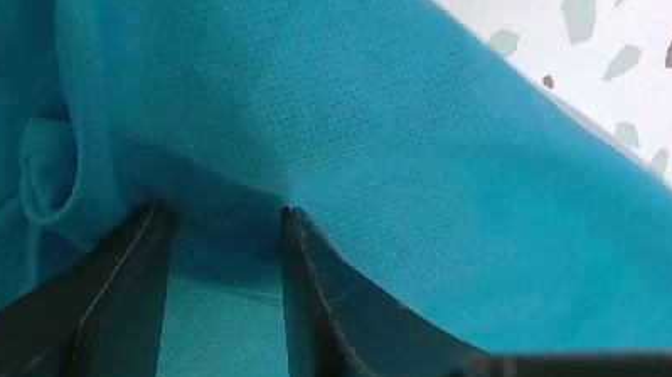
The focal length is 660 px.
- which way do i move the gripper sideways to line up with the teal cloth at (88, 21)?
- left
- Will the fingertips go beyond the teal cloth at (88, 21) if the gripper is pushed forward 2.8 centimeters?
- yes
